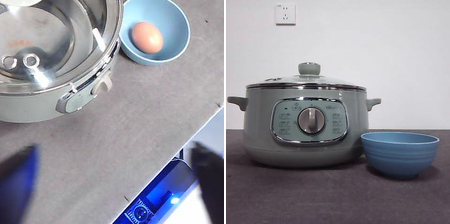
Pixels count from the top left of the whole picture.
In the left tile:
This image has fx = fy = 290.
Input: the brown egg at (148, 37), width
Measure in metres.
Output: Probably around 0.048 metres.
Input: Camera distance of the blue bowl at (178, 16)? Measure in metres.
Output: It's 0.474 metres away.
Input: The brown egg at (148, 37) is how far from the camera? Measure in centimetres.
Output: About 48.0 centimetres from the camera.
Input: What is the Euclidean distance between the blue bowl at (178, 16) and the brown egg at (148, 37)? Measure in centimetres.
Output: Looks like 5.7 centimetres.
